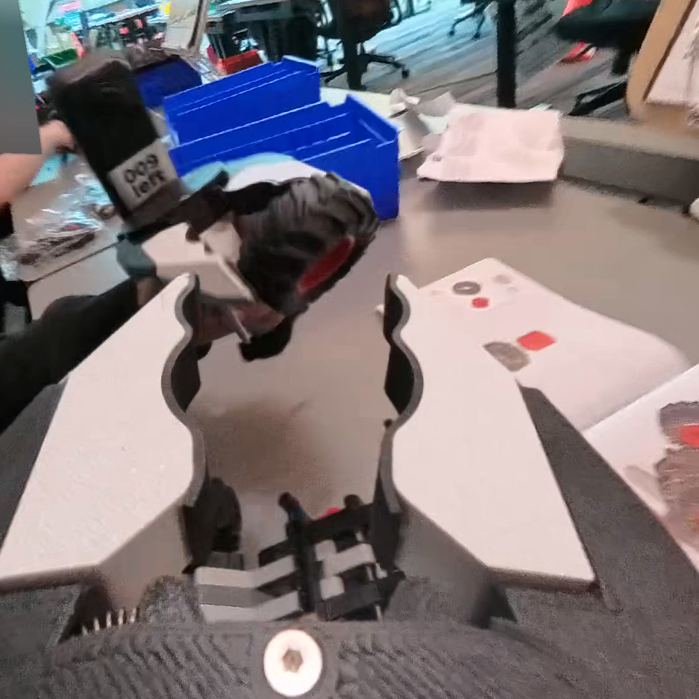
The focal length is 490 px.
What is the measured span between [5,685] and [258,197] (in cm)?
22.8

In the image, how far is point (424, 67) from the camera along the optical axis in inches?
148.31

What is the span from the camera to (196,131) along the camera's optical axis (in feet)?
2.72

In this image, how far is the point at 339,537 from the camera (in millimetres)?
226

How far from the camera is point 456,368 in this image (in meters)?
0.10

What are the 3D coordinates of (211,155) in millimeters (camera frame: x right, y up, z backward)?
(-203, 281, -671)

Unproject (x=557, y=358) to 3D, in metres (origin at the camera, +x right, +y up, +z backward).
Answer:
(0.145, -0.005, -0.374)

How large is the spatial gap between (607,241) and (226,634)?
51.2 cm

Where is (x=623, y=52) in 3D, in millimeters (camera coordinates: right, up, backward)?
(1090, 1213, -2069)

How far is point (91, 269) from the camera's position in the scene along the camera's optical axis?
64.3 centimetres

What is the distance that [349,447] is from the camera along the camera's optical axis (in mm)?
352

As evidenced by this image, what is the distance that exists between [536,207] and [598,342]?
22.9 cm

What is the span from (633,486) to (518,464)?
248mm

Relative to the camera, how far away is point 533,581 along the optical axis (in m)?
0.07

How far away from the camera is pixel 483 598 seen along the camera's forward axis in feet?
0.22

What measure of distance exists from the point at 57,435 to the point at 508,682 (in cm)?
7.0

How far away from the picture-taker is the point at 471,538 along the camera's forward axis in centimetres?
6.9

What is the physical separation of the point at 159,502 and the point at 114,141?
256 millimetres
